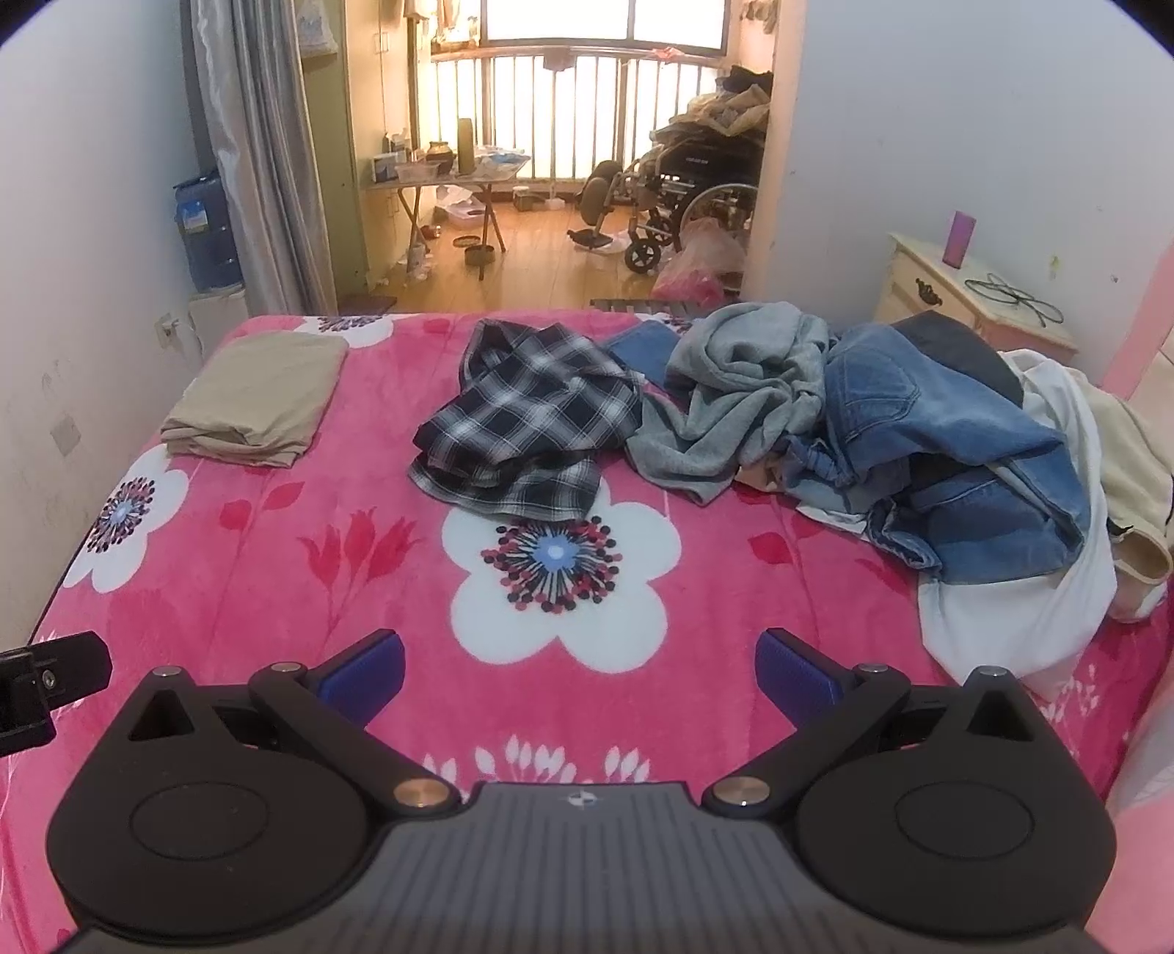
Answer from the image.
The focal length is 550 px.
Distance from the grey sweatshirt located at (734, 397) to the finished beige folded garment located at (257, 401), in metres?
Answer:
Looks like 0.592 m.
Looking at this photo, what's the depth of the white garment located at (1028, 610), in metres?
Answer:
I'd say 0.390 m.
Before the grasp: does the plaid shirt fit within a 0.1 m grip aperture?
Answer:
no
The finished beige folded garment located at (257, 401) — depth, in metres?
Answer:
Depth: 0.612 m.
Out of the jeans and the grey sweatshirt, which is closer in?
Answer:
the jeans
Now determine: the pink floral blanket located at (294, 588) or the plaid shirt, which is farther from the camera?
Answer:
That would be the plaid shirt.
